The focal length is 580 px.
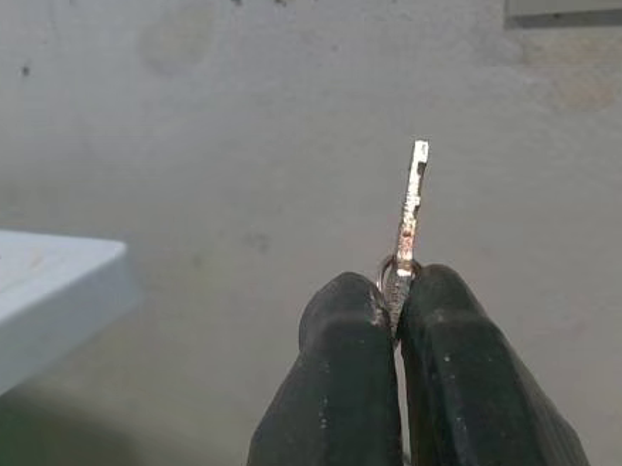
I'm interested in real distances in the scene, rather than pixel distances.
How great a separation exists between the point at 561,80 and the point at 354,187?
168 mm

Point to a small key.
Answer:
(410, 210)

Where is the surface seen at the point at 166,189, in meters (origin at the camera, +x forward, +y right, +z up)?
(0.560, -0.138, 0.042)

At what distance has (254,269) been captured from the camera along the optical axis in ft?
1.76

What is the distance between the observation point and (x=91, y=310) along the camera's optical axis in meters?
0.38

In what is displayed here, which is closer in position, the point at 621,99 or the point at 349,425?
the point at 349,425

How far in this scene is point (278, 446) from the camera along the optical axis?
60mm

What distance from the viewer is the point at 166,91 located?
1.701 ft

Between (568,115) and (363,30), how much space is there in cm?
15.1

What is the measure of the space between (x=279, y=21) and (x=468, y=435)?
0.42 meters

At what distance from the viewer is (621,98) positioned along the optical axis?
338 mm

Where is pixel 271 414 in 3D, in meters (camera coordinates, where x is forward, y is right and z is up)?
(0.065, -0.005, -0.021)

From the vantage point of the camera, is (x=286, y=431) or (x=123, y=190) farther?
(x=123, y=190)

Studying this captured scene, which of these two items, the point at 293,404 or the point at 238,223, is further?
the point at 238,223

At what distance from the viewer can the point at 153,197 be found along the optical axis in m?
0.57

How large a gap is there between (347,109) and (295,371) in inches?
14.85

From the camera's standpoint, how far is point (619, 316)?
1.254 feet

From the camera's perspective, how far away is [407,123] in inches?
16.21
